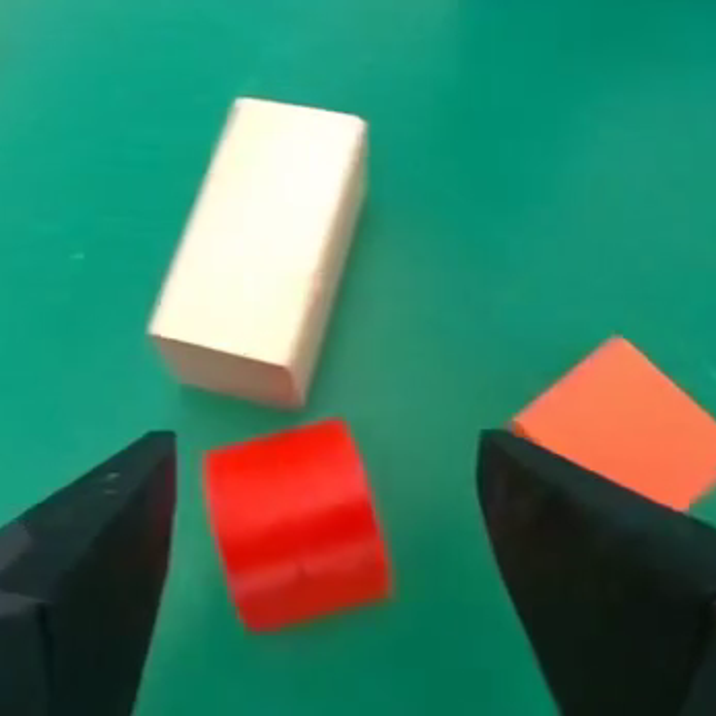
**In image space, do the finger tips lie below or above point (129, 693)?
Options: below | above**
above

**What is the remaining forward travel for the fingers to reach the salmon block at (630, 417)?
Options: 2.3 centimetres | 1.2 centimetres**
2.3 centimetres

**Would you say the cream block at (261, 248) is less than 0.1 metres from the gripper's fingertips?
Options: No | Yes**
Yes

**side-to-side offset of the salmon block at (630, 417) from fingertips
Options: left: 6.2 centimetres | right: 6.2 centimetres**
right: 6.2 centimetres

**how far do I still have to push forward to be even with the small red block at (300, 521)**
0.7 centimetres

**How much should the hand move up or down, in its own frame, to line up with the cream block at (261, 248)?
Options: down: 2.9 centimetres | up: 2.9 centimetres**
up: 2.9 centimetres

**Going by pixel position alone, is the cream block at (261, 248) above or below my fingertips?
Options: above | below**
above

